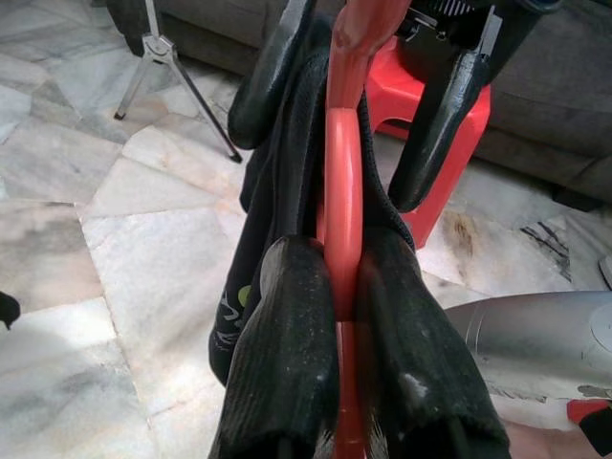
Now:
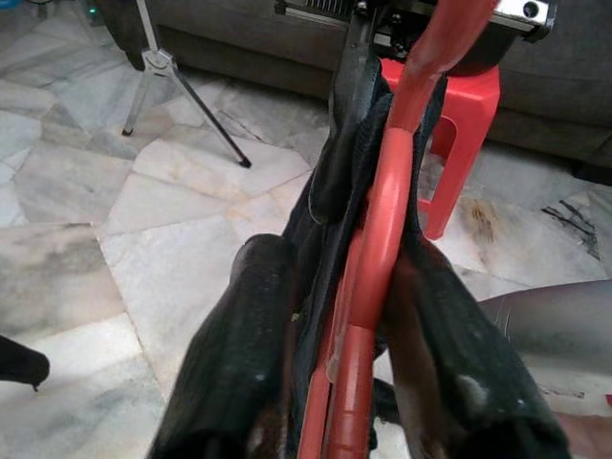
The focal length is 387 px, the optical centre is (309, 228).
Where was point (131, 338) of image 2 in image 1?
[106, 323]
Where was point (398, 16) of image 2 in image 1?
moved
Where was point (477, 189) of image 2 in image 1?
[461, 204]
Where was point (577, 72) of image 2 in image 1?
[563, 100]
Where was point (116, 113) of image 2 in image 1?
[109, 96]
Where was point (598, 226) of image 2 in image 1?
[572, 249]
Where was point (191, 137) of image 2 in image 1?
[185, 127]
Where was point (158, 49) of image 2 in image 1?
[159, 35]
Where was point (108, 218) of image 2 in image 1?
[92, 200]
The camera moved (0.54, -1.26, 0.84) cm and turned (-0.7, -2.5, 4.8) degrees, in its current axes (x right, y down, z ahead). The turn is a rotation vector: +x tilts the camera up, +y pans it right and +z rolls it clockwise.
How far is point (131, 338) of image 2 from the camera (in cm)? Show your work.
In image 1: (106, 323)
Lens distortion: small
Corrected for the turn = (106, 323) rotated by (0.7, 2.5, -4.8) degrees = (136, 332)
Parallax in y = 332 − 338 = -6 px, too small to triangulate
Estimated depth ≈ 87.4 cm
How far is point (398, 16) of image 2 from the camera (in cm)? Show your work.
In image 1: it moved, so can't triangulate
Estimated depth ≈ 15.1 cm
